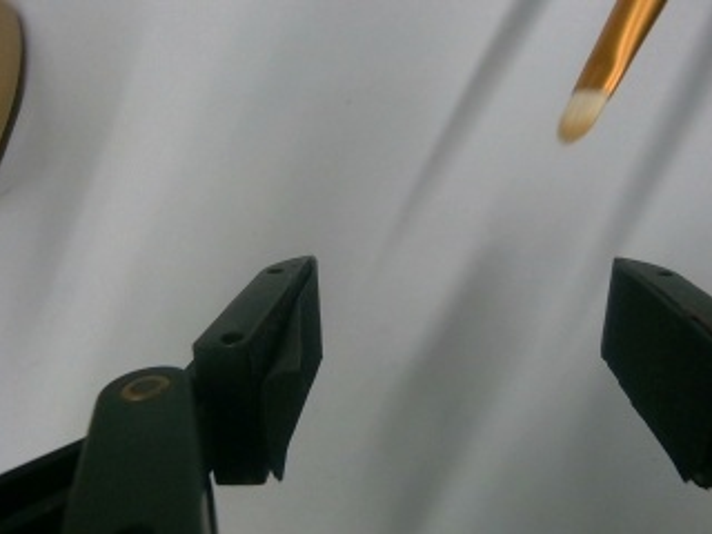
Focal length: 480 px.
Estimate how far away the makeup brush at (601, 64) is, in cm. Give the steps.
Actual size ≈ 1.1 cm
Edges: (588, 58), (622, 75)
Apparent size = sqrt((622 - 588)^2 + (75 - 58)^2) = 38 px
Depth = focal length * actual size / apparent size = 480 * 1.1 / 38 = 13.9 cm
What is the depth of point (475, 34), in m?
0.148
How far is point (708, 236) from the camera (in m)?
0.149
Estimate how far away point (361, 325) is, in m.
0.164
